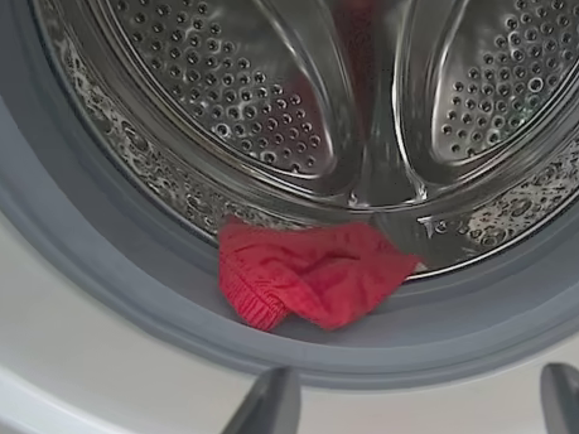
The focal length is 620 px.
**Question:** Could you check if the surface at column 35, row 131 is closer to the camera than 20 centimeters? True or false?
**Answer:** false

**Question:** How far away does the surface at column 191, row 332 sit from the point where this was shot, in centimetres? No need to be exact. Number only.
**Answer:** 29

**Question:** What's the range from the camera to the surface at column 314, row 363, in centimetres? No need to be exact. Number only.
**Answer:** 30

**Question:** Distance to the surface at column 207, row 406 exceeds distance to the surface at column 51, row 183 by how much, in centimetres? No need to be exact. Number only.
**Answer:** 4

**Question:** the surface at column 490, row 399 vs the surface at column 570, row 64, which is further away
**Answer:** surface at column 570, row 64

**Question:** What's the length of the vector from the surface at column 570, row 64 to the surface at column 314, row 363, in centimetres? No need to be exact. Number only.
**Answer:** 37

